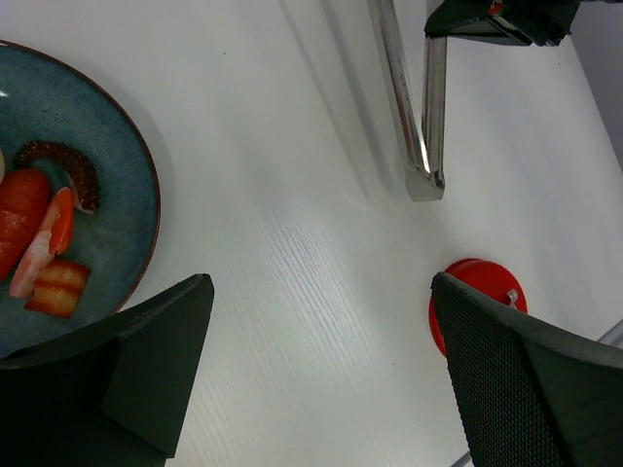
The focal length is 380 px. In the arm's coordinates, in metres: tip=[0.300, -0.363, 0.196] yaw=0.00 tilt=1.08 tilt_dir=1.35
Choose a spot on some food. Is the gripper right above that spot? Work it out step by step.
Food: at (61, 281)
Spot straight below the gripper: (241, 289)
Offset right in the image ≈ -0.118 m
Offset up in the image ≈ 0.004 m
Image right, in the arm's axes = (cos(yaw), sin(yaw)) = (cos(0.00), sin(0.00)) = (1.000, 0.000)
Image up, in the arm's axes = (-sin(yaw), cos(yaw)) = (0.000, 1.000)
Move = offset right × image right + offset up × image up = -0.118 × (1.000, 0.000) + 0.004 × (0.000, 1.000) = (-0.118, 0.004) m
Target = tip + move = (0.300, -0.363) + (-0.118, 0.004) = (0.182, -0.359) m
Distance to move = √((-0.118)² + 0.004²) = 0.118 m
Lined up (within 0.02 m)? 0.118 ≥ 0.02, so no
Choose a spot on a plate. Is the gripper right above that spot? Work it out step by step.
Plate: at (51, 102)
Spot straight below the gripper: (241, 289)
Offset right in the image ≈ -0.137 m
Offset up in the image ≈ 0.124 m
Image right, in the arm's axes = (cos(yaw), sin(yaw)) = (cos(0.00), sin(0.00)) = (1.000, 0.000)
Image up, in the arm's axes = (-sin(yaw), cos(yaw)) = (0.000, 1.000)
Move = offset right × image right + offset up × image up = -0.137 × (1.000, 0.000) + 0.124 × (0.000, 1.000) = (-0.137, 0.124) m
Target = tip + move = (0.300, -0.363) + (-0.137, 0.124) = (0.163, -0.239) m
Distance to move = √((-0.137)² + 0.124²) = 0.185 m
Lined up (within 0.02 m)? 0.185 ≥ 0.02, so no
